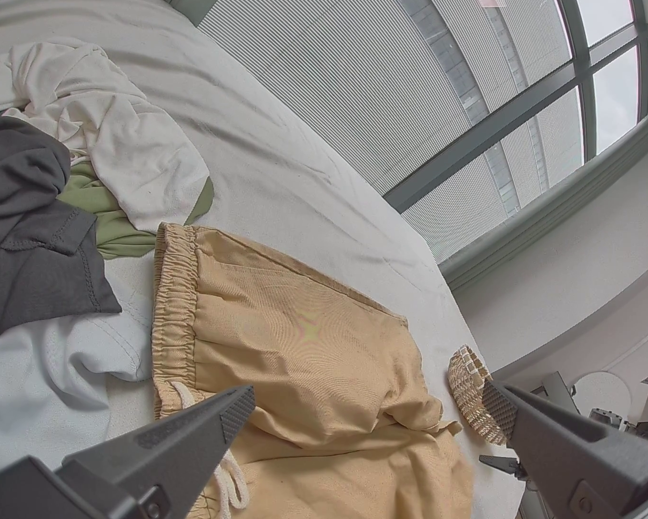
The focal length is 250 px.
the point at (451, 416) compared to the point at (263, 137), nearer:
the point at (451, 416)
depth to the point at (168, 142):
249 millimetres
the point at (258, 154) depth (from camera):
466 millimetres
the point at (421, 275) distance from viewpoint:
905 millimetres
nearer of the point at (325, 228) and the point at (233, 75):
the point at (325, 228)
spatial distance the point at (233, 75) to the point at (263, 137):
334 millimetres
